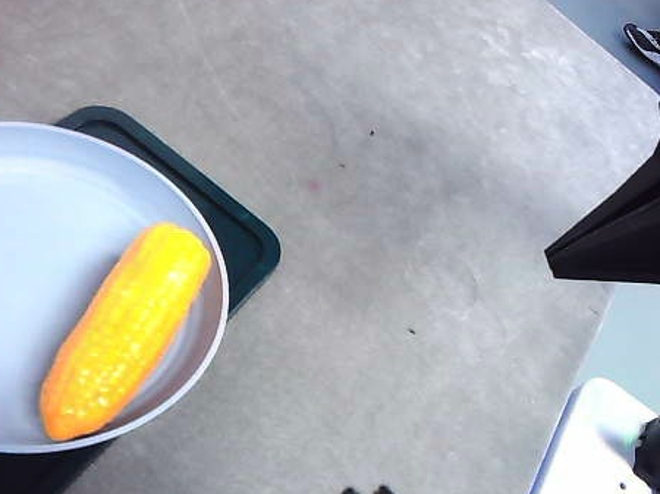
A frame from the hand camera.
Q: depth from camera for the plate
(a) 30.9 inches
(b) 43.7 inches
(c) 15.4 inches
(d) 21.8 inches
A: c
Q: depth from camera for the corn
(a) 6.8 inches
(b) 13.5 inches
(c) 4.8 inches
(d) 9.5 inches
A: b
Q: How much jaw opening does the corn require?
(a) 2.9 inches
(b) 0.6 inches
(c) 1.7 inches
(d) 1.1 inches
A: c
